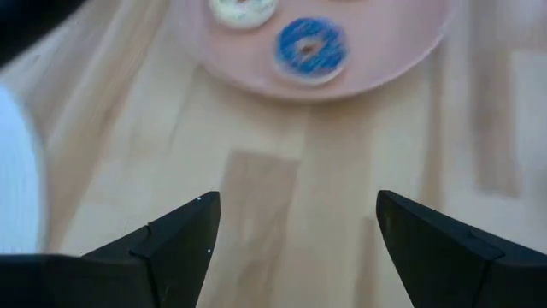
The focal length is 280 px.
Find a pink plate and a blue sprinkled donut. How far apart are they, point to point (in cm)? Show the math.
Pink plate: pixel (394, 28), depth: about 19.4 cm
Blue sprinkled donut: pixel (310, 43), depth: about 17.8 cm
Gap in the image plane: about 6.3 cm
Depth gap = 19.4 - 17.8 = 1.6 cm
Distance = sqrt(gap in the image plane^2 + depth gap^2) = sqrt(6.3^2 + 1.6^2) = 6.5 cm
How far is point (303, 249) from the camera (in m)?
0.16
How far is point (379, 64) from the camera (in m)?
0.18
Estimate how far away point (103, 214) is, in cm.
17.2
